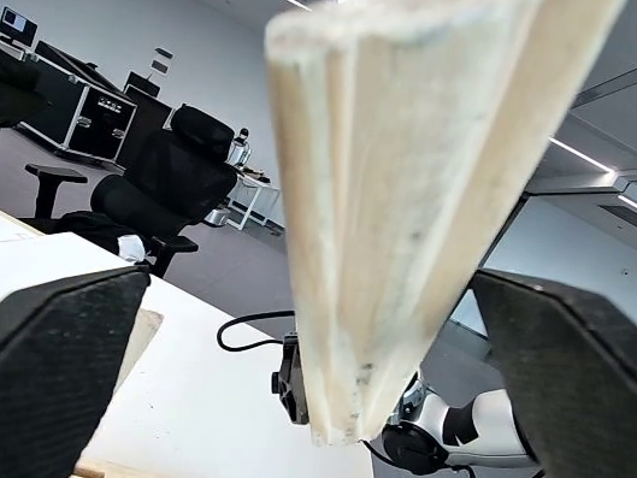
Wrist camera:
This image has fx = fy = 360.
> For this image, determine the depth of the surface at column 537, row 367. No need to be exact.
around 0.07 m
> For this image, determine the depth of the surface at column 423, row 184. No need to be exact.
around 0.06 m
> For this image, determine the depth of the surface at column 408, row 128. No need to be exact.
around 0.06 m
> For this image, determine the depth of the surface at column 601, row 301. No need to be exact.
around 0.07 m
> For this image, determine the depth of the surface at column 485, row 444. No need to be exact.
around 0.38 m
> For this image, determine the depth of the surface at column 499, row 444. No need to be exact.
around 0.38 m
